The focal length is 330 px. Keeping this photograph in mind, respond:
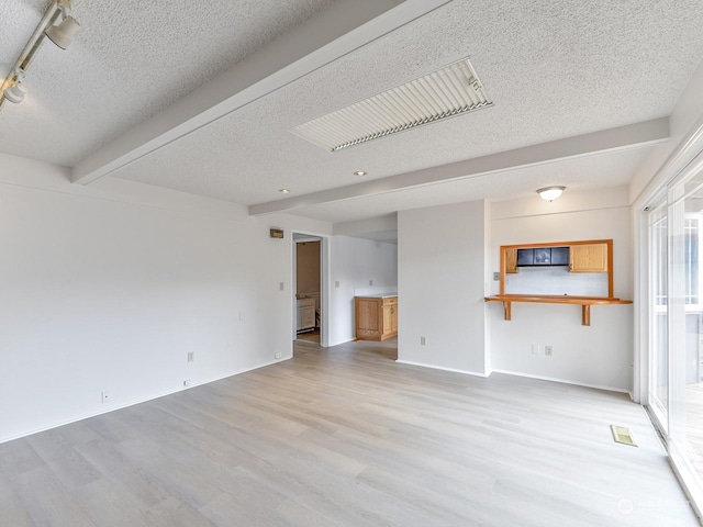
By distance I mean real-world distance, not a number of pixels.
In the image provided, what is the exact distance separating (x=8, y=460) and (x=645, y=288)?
5567mm

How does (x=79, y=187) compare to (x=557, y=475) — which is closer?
(x=557, y=475)

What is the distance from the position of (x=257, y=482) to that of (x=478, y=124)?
109 inches

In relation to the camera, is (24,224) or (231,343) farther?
(231,343)

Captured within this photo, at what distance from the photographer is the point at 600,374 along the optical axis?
3.79 metres

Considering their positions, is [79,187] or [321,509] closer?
[321,509]

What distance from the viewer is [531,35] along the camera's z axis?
4.59 ft

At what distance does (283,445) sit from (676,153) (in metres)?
3.29

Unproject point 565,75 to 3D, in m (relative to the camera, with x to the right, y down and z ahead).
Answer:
(1.08, -0.95, 1.68)

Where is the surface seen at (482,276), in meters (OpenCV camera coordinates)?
(1.68, 0.16, 4.26)

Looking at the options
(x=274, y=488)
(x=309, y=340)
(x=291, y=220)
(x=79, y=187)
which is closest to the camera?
(x=274, y=488)

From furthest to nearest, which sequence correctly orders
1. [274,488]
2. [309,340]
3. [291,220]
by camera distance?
[309,340] > [291,220] > [274,488]

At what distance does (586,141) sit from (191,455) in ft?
12.0

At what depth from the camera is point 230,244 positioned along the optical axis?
4.46 m

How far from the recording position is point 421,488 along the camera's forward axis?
2074 millimetres

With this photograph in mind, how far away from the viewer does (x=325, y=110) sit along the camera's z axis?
6.57ft

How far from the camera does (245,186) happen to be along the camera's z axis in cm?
365

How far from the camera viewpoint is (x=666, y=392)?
273 cm

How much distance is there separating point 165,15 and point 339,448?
2772mm

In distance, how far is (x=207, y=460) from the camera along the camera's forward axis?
239 centimetres

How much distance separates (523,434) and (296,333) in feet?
16.6

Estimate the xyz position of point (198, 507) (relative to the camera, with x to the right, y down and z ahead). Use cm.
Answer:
(-88, 141, 192)

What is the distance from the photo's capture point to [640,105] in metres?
1.99
